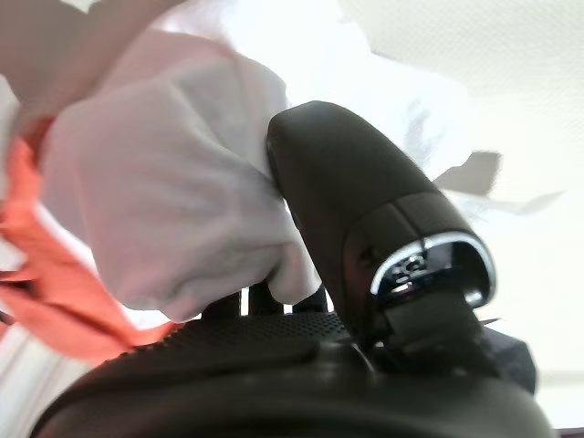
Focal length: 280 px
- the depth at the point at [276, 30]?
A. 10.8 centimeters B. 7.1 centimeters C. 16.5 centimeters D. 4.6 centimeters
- A.
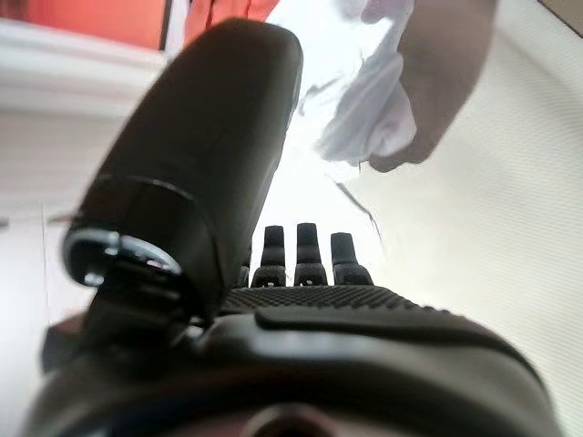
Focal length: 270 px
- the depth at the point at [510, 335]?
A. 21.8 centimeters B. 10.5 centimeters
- A.
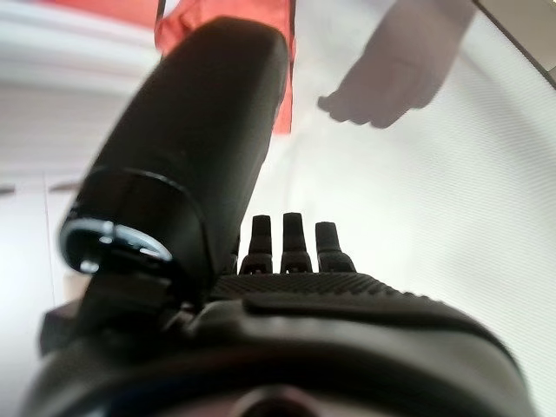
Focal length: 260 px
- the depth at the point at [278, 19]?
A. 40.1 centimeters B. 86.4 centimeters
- A.
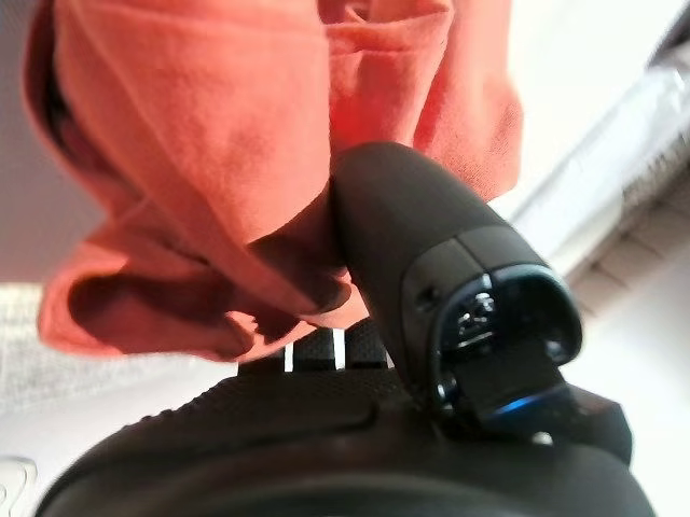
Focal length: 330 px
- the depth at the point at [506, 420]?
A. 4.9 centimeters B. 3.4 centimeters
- A.
